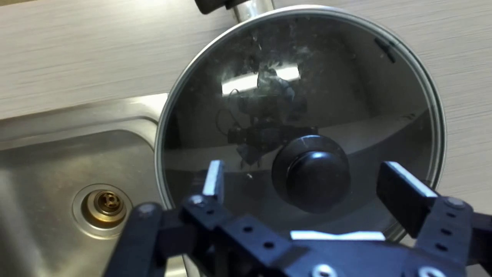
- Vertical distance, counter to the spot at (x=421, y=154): 0.11 m
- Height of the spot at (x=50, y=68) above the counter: 0.00 m
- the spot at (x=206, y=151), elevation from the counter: 0.11 m
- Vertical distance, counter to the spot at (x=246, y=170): 0.12 m
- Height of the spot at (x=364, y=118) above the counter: 0.11 m
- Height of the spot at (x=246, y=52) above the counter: 0.11 m
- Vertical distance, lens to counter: 0.33 m
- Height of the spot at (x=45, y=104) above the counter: 0.00 m
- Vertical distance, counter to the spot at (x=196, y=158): 0.11 m
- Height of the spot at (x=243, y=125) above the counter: 0.11 m
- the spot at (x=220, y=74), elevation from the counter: 0.11 m
